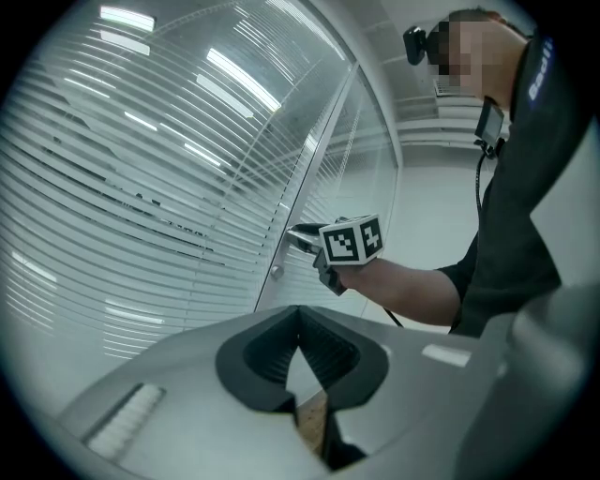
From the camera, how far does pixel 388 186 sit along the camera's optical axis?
84.3 centimetres

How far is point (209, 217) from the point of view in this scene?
0.823 ft

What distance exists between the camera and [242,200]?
291 millimetres

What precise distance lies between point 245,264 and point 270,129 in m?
0.336

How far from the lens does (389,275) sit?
20.6 cm

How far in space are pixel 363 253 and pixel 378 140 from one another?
0.838 metres

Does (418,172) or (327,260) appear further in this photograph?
(418,172)

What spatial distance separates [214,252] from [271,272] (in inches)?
5.58

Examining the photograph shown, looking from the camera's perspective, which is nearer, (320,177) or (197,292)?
(197,292)

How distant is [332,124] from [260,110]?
27.2cm

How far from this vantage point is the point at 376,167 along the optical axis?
0.672 metres

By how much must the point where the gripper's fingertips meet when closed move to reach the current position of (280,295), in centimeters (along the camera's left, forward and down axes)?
(6.5, 26.7, 10.6)

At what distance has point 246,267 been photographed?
0.318 m

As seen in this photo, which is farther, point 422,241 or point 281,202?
point 422,241

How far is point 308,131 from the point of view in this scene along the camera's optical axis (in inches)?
14.44

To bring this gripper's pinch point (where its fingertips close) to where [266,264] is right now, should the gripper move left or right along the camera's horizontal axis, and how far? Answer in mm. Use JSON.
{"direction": "left", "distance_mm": 93}

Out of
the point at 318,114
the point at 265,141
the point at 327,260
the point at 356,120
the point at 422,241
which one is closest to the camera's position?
the point at 327,260

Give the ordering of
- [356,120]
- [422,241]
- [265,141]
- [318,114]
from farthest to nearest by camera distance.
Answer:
[422,241]
[356,120]
[318,114]
[265,141]

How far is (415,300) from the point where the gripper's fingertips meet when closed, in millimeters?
188

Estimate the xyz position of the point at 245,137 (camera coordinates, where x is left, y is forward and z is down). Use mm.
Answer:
(124, 261, -225)

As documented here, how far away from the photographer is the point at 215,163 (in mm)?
235

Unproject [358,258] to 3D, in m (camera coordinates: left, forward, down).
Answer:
(-0.083, 0.195, 0.028)

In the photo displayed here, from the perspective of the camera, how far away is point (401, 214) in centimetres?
95.7

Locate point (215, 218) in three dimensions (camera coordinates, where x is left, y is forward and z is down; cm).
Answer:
(17.4, 25.9, -4.1)

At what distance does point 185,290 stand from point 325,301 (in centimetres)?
47.8

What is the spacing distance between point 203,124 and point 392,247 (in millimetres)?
1138

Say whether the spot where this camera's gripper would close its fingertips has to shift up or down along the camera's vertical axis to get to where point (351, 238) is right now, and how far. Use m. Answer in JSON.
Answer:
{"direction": "up", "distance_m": 0.054}
